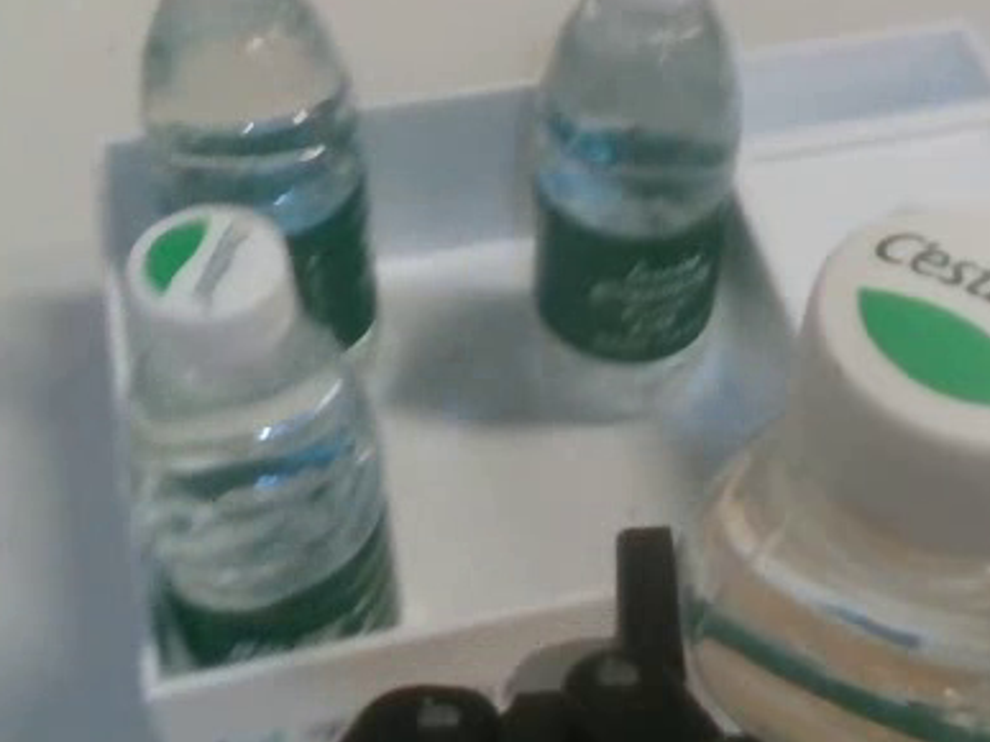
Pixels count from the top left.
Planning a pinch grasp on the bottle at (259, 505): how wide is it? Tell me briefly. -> Something like 5.3 centimetres.
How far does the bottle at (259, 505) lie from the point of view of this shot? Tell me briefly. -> Maybe 34.2 centimetres.
